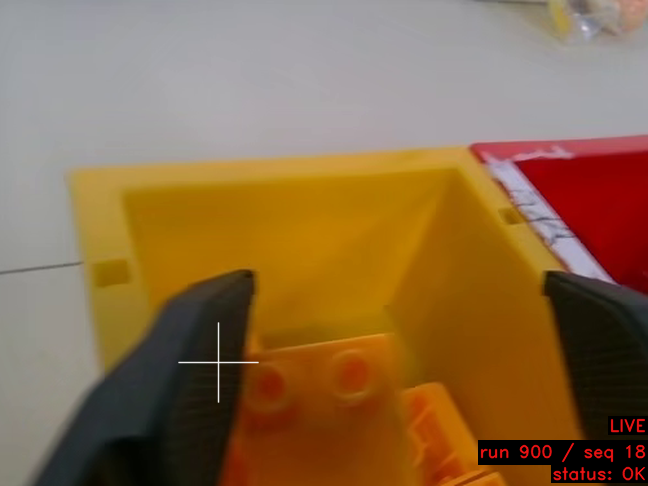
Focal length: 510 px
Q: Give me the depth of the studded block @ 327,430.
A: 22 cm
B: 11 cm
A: B
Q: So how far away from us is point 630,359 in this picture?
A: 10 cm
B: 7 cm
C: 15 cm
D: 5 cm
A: B
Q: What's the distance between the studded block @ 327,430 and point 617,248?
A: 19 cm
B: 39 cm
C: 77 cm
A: A
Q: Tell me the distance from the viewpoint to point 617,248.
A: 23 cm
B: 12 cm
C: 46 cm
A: A
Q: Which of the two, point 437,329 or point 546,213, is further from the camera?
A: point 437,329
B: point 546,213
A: A
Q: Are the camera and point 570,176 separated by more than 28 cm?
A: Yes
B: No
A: B
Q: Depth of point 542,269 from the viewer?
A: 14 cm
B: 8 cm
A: A
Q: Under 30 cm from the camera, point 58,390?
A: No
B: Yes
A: B
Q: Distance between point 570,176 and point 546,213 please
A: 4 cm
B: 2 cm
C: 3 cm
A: A
